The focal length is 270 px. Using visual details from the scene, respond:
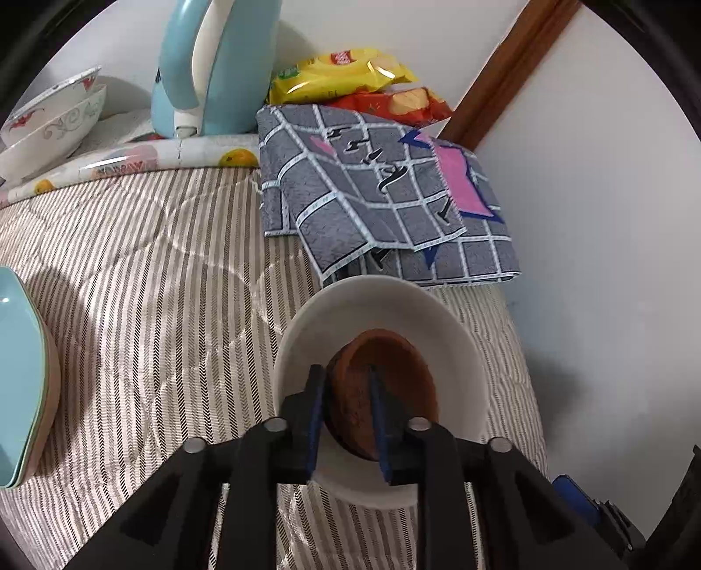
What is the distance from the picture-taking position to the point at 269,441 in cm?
6.8

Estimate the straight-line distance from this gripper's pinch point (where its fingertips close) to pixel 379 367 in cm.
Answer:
3.0

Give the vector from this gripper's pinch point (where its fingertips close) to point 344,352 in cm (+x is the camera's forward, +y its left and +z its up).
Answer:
(-0.6, 0.1, 1.3)

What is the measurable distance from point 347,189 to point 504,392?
0.768ft

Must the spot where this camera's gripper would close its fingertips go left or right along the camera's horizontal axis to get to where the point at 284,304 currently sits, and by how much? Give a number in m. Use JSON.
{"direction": "left", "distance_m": 0.043}

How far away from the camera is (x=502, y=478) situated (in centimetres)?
5.2

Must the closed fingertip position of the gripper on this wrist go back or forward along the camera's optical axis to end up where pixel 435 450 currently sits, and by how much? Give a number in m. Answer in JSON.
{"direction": "back", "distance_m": 0.066}

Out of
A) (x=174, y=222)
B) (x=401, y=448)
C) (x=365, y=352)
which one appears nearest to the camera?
(x=401, y=448)

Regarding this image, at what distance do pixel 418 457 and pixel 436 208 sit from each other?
233 mm

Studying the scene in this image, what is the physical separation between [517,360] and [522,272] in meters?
0.194

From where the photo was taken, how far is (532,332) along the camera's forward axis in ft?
1.172

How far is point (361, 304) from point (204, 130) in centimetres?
24.1

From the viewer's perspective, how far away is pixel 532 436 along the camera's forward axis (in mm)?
212

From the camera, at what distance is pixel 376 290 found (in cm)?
14.9

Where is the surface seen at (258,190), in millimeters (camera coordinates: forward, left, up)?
(216, 79, 102)

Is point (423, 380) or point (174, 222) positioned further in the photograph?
point (174, 222)

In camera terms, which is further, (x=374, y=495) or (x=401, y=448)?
(x=374, y=495)

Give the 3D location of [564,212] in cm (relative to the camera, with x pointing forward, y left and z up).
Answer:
(28.3, -32.0, 13.5)

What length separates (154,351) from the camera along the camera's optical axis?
13.7cm

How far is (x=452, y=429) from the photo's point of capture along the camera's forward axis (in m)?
0.139

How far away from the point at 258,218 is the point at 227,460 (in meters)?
0.193

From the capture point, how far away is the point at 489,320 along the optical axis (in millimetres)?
258

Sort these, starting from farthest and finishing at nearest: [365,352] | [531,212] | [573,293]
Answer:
[531,212] → [573,293] → [365,352]

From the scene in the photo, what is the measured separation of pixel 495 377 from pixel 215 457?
247 millimetres

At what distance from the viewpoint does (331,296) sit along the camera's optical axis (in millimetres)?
134

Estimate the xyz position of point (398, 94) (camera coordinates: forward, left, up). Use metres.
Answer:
(0.226, -0.057, 0.231)

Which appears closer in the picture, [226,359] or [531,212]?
[226,359]
